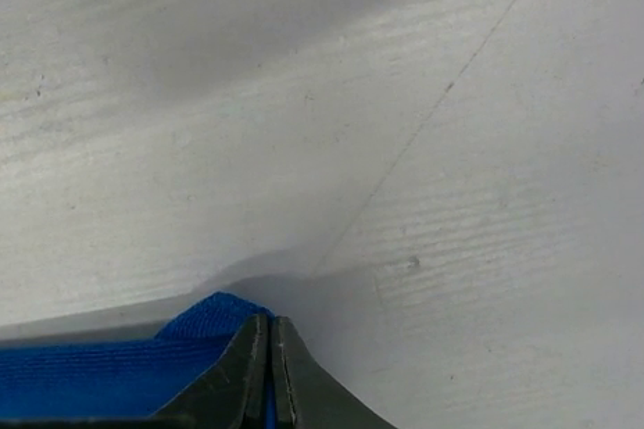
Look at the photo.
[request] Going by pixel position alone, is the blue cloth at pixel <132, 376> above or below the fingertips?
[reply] below
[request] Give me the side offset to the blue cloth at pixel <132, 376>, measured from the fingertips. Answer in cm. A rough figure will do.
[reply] left 4 centimeters
